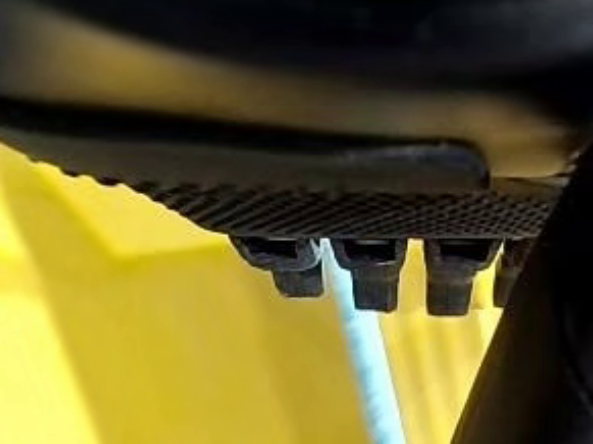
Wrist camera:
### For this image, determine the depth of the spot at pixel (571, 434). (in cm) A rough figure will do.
Depth: 6 cm.

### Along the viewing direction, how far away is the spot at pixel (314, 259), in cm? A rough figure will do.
Estimated at 14 cm.

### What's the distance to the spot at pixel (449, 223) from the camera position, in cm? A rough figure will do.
I'd estimate 9 cm.

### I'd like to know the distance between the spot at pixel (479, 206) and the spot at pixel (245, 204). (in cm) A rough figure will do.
I'd say 3 cm.

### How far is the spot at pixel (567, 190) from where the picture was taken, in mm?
It's about 68 mm away.

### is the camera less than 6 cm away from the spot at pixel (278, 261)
No

